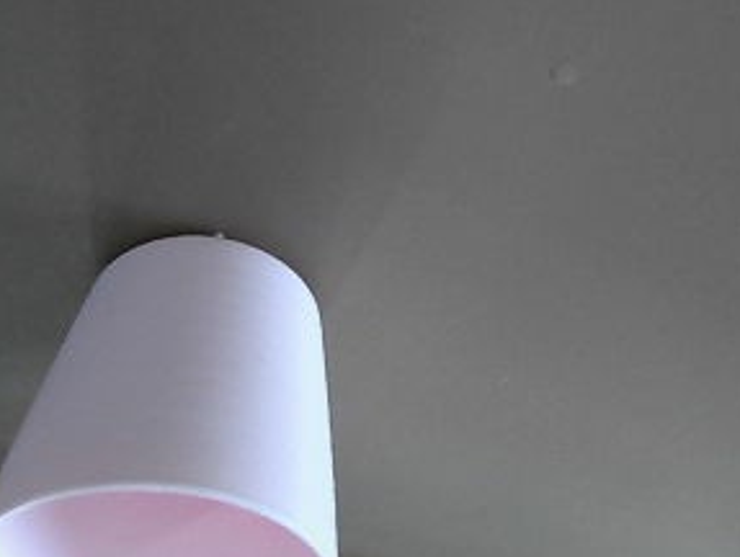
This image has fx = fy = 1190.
Prompt: If you measured from the camera, would the surface at (3, 266) or the surface at (643, 517) be closer?
Response: The surface at (3, 266).

Prompt: If you measured from the camera, would the surface at (648, 462) or the surface at (217, 140) be closer?
Response: The surface at (217, 140).

Prompt: If you measured from the camera, would the surface at (47, 73) or the surface at (486, 475) be closer?
Response: The surface at (47, 73).

Prompt: what's the real distance the surface at (486, 475) to the surface at (679, 202)
[mm] Roughly is fine. Spell it out.
Response: One hundred twenty-one millimetres.

Prompt: How far away from the viewer does the surface at (679, 202) sit (mm)? Roughly is fine. Spell it out.
Response: Two hundred eighty-seven millimetres.

Prompt: For the log: distance between the surface at (47, 73) and the surface at (648, 462) (mm)? Roughly is fine. Spell it out.
Response: Two hundred seven millimetres.

Prompt: Find the real distance, not the image one, between the surface at (217, 140) and the surface at (643, 517). [mm] Roughly is fine. Spell it out.
Response: One hundred ninety-four millimetres.

